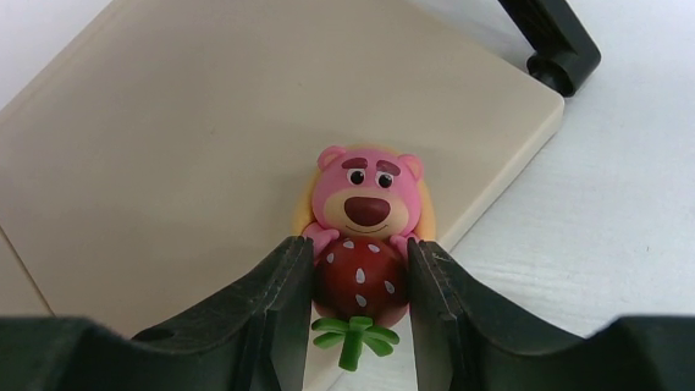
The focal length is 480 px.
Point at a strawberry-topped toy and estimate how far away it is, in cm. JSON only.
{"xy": [367, 204], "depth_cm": 15.2}
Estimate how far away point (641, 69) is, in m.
0.231
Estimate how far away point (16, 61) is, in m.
0.320
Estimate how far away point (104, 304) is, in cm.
22.2
